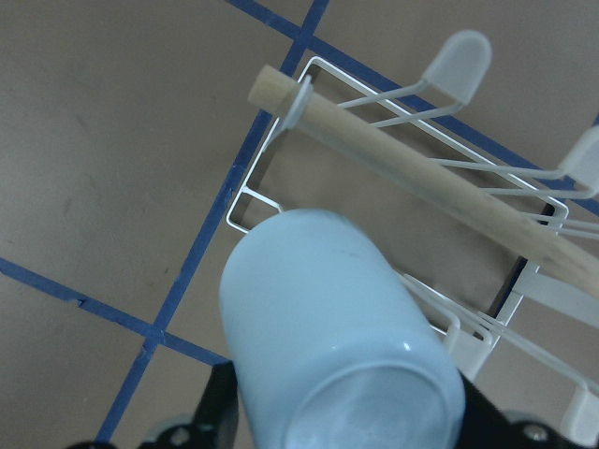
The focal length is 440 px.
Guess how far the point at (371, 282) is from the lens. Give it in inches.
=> It's about 5.3 in away.
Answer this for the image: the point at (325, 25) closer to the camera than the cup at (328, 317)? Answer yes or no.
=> No
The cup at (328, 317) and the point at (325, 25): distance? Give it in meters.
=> roughly 0.252 m
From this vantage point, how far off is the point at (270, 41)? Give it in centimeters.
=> Estimated at 30.6 cm.
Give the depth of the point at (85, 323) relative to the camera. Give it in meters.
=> The camera is 0.310 m from the point at (85, 323).
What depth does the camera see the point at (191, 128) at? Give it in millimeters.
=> The camera is 305 mm from the point at (191, 128).
